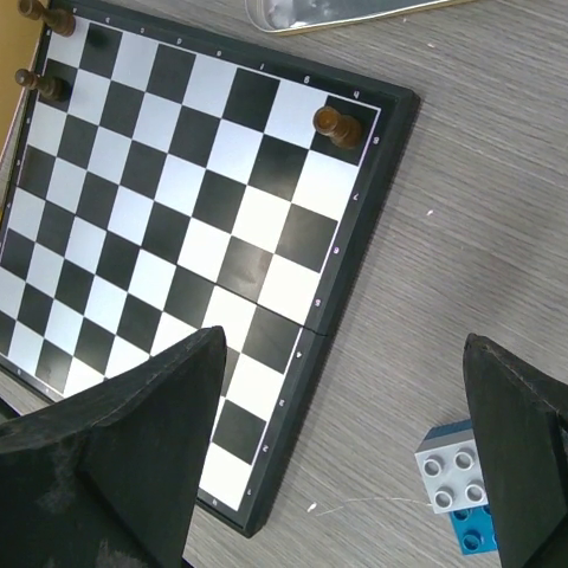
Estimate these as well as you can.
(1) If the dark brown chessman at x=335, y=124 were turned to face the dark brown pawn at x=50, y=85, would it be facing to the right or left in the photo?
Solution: Left.
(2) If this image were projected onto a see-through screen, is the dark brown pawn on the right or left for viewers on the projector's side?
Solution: Left.
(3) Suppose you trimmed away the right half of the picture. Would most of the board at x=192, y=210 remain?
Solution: Yes.
